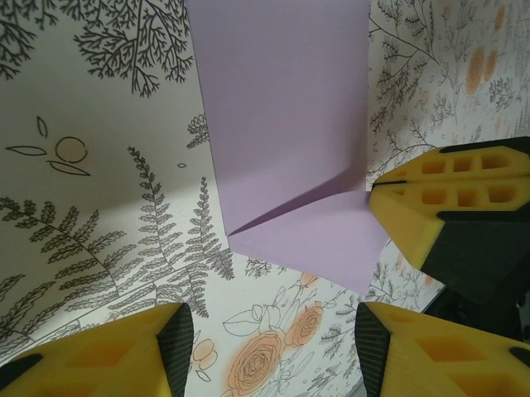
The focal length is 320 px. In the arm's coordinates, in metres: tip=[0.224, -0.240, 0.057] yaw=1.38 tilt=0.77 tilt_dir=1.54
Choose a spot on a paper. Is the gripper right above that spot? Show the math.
Paper: at (286, 107)
Spot straight below the gripper: (192, 261)
Gap right in the picture ≈ 0.049 m
Gap up in the picture ≈ 0.054 m
Picture right, in the arm's axes = (cos(yaw), sin(yaw)) = (cos(1.38), sin(1.38)) = (0.190, 0.982)
Picture up, in the arm's axes = (-sin(yaw), cos(yaw)) = (-0.982, 0.190)
Move = gap right × picture right + gap up × picture up = 0.049 × (0.190, 0.982) + 0.054 × (-0.982, 0.190) = (-0.044, 0.058) m
New position = tip + move = (0.224, -0.240) + (-0.044, 0.058) = (0.180, -0.182) m
Length of the move = √((-0.044)² + 0.058²) = 0.073 m
Lined up (within 0.02 m)? 0.073 ≥ 0.02, so no
